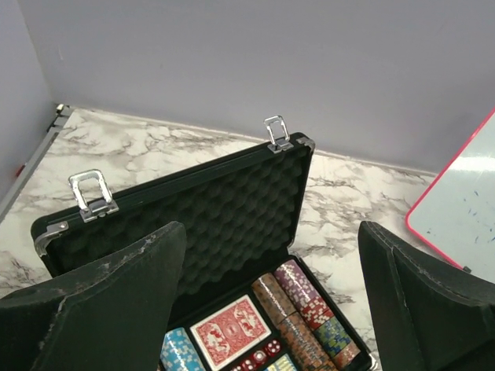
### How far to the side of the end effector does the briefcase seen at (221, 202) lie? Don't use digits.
three inches left

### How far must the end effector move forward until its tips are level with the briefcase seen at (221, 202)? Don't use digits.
six inches

